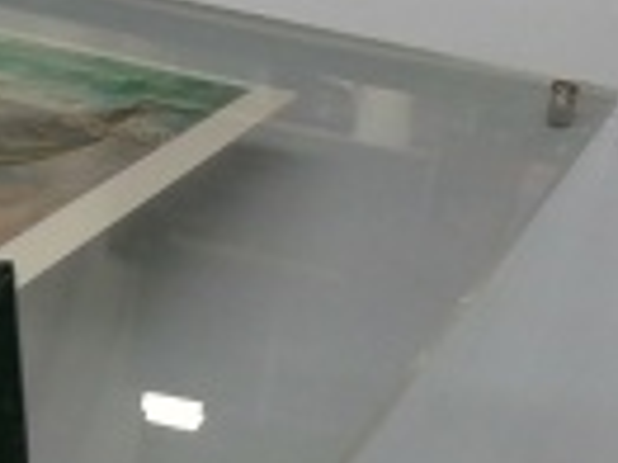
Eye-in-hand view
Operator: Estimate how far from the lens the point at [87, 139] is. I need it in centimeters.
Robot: 25.5cm
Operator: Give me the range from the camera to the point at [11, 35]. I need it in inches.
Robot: 12.6in
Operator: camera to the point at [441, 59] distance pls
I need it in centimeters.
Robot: 33.7cm
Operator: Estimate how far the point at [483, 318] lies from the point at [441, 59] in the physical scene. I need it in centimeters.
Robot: 11.6cm
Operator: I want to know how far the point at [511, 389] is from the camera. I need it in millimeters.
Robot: 233mm
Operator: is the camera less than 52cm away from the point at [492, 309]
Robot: Yes
